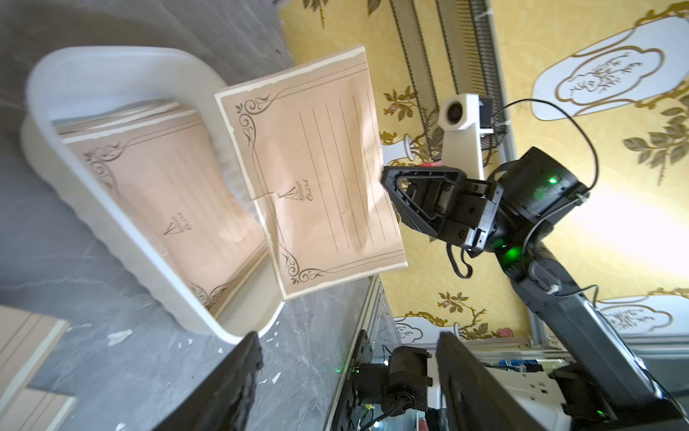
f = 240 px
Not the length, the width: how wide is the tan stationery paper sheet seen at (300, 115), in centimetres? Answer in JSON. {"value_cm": 11}
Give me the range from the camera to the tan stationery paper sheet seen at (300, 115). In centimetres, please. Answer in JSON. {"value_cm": 19}
